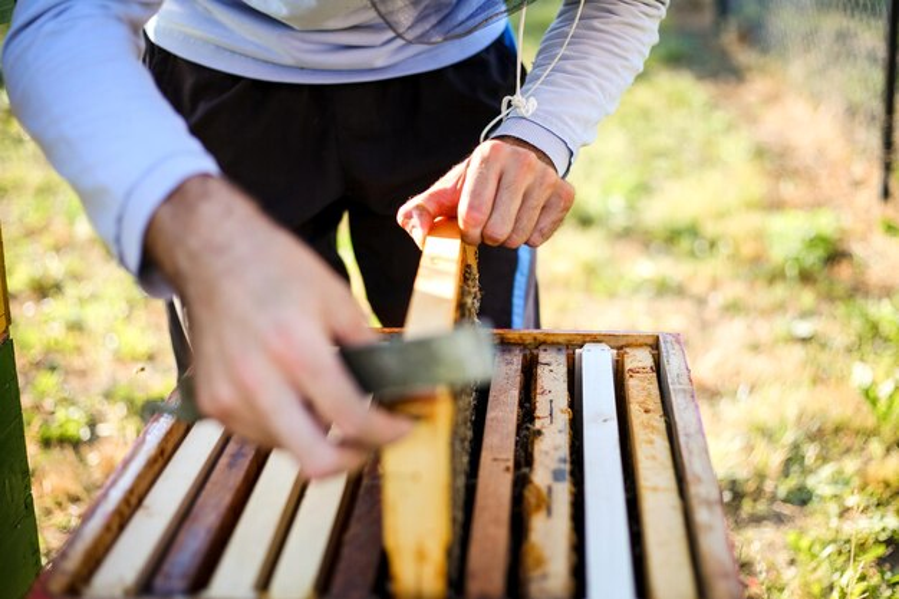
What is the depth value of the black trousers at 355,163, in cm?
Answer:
Approximately 140.9 cm.
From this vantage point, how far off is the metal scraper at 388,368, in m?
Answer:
That's 0.804 m.
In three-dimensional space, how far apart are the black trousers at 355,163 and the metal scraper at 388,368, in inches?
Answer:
Estimated: 24.7 in.
